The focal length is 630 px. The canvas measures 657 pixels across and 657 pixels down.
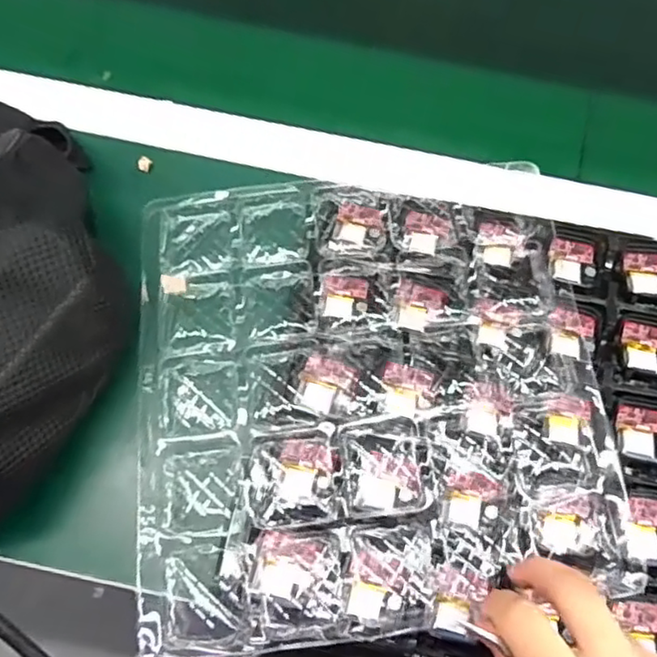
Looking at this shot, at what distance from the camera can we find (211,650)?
12.29 inches

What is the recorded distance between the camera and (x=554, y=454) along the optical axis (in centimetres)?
35.0

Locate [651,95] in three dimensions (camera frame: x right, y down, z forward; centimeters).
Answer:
(45.9, -32.1, 87.8)

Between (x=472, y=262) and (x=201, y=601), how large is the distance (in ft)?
0.844

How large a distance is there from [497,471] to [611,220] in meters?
0.274

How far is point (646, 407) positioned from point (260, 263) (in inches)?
10.16

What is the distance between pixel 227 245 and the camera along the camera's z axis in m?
0.427

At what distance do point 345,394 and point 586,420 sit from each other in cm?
14.3

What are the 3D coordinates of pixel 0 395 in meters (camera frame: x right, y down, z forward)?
(-0.168, 0.037, 0.343)

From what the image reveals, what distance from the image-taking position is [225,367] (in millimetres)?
383

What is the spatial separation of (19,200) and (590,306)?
35.1 centimetres

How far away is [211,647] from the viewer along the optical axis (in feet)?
1.025

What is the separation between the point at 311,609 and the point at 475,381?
0.159 m

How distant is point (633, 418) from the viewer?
0.367 meters

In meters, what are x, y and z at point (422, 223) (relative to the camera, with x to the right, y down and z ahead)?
(0.066, -0.068, 0.430)

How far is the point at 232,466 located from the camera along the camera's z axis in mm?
357

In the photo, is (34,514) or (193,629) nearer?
(193,629)

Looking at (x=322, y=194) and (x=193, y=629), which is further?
(x=322, y=194)

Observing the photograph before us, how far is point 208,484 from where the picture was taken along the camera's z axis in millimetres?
350

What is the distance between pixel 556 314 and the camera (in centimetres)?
39.1
